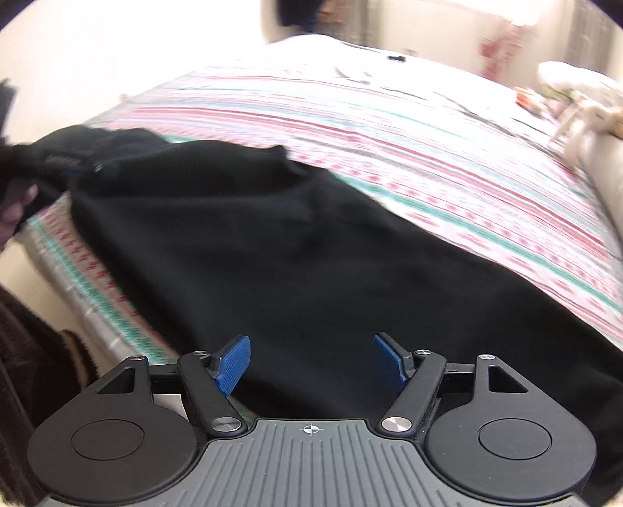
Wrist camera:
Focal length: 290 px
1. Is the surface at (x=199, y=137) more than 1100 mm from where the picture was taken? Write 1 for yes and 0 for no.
0
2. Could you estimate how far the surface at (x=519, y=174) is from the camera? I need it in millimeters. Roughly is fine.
423 mm
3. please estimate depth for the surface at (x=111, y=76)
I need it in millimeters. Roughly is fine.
996 mm
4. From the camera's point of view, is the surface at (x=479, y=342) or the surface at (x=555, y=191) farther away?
The surface at (x=555, y=191)
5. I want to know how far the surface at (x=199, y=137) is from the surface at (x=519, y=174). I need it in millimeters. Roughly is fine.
605 mm
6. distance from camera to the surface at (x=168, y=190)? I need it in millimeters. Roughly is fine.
320 mm
